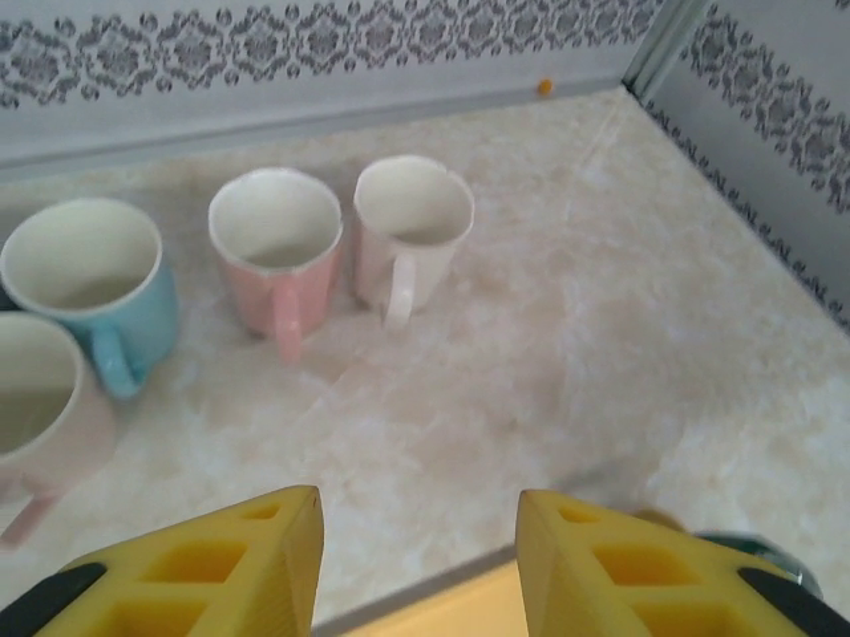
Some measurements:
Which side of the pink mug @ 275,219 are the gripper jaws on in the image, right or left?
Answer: right
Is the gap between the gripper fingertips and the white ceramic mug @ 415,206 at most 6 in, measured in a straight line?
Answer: no
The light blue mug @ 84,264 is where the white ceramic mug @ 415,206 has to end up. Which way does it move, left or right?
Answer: left
